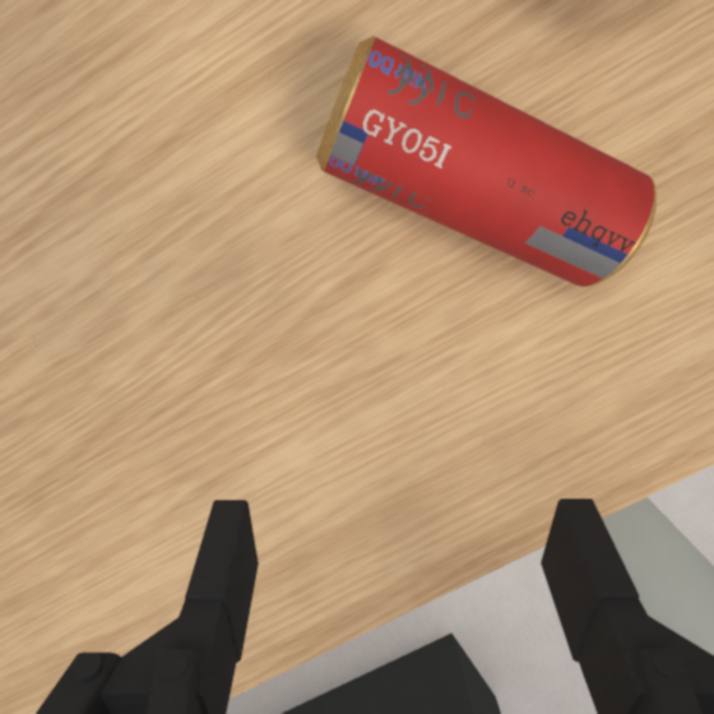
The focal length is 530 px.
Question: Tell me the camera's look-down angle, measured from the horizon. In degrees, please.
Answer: 70 deg

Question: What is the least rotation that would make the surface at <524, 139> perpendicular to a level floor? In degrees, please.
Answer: 58 deg

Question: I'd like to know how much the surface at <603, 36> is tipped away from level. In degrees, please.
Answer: 0 deg

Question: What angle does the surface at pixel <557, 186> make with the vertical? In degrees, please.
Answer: 82 deg

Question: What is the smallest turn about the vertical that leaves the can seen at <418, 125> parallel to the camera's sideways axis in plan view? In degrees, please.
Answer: 23 deg

